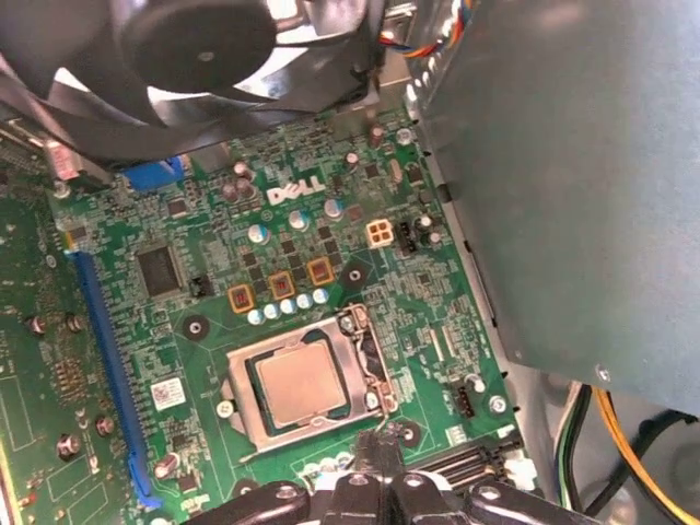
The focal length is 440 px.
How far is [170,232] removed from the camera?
0.197 m

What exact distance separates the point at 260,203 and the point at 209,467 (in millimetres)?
120

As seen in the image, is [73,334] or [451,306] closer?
[73,334]

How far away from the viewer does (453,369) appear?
0.655 feet

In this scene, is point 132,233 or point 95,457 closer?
point 95,457

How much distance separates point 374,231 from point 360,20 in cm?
9.2

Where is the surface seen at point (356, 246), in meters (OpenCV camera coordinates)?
(0.004, -0.010, 0.202)

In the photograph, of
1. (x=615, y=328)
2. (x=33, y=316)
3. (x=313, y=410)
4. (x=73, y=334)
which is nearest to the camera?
(x=615, y=328)

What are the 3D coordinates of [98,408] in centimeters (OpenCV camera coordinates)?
(-9.6, 5.4, 16.5)

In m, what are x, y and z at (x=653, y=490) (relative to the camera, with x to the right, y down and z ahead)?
(0.115, 0.084, 0.161)

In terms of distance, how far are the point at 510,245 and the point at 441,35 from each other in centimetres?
8.5

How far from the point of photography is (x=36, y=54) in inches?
3.85

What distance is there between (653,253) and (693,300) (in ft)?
0.043

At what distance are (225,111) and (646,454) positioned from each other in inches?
9.77

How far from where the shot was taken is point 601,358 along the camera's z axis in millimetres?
135

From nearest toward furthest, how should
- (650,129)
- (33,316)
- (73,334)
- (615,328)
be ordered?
(650,129) → (615,328) → (33,316) → (73,334)

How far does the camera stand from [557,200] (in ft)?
0.432

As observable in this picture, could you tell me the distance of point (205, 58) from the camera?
106 millimetres

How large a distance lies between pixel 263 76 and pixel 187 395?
0.136 m

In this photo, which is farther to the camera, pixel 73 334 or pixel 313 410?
pixel 313 410

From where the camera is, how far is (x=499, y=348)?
0.692 ft

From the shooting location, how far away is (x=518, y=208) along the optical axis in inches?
6.17

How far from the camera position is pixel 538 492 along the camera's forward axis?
0.185 meters
